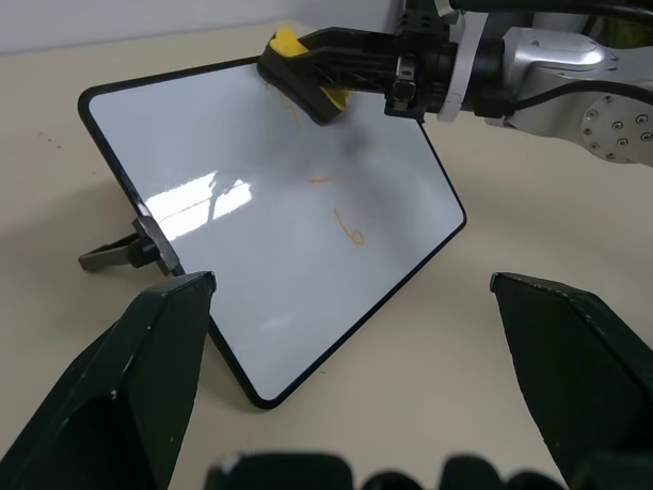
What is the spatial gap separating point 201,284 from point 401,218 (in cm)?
26.4

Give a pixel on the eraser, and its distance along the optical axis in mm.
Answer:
(301,73), 280 mm

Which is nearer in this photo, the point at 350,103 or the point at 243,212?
the point at 243,212

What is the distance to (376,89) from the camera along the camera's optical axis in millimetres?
273

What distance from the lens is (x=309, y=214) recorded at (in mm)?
287

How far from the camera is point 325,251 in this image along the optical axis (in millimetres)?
288

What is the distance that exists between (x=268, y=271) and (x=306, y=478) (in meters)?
0.213

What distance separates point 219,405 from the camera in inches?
9.15

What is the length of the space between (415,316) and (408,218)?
8.6 centimetres

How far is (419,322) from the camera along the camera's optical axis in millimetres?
300

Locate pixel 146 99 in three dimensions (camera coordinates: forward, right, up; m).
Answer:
(0.233, -0.100, 0.081)

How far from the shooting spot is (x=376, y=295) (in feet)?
1.001

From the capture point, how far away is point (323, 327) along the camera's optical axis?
27.1 centimetres

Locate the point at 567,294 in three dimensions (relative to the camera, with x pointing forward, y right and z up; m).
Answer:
(0.078, 0.044, -0.009)

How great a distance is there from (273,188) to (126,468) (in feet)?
0.725

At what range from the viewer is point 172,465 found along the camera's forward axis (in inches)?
2.87

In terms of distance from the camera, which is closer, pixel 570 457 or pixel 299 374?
pixel 570 457

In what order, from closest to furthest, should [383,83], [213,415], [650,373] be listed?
1. [650,373]
2. [213,415]
3. [383,83]
